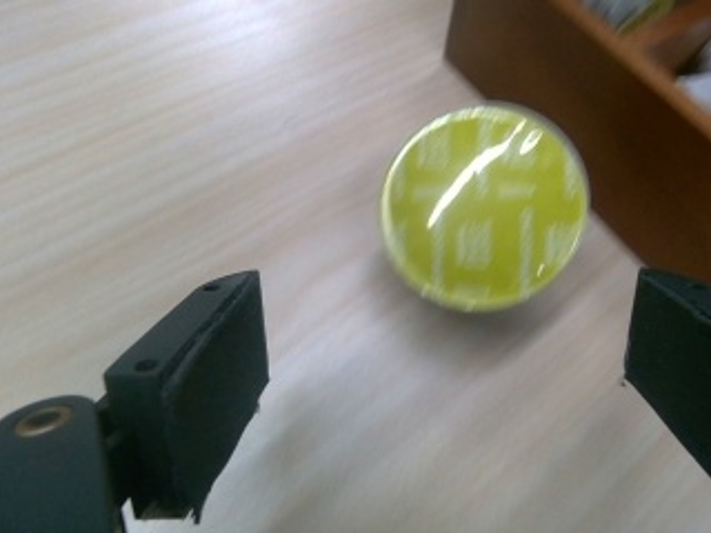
- Verify: width of the green coffee capsule > 0.085 metres?
- nope
- Ranking the table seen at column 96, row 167 and the green coffee capsule by distance from the camera, which comes out farther? Use a full sentence.
- Of the table and the green coffee capsule, the one farther from the camera is the table.
- Now find how far the table is from the green coffee capsule seen at column 485, row 207. Give it in m. Use a full sentence.
- The direct distance between the green coffee capsule and the table works out to 0.131 metres.
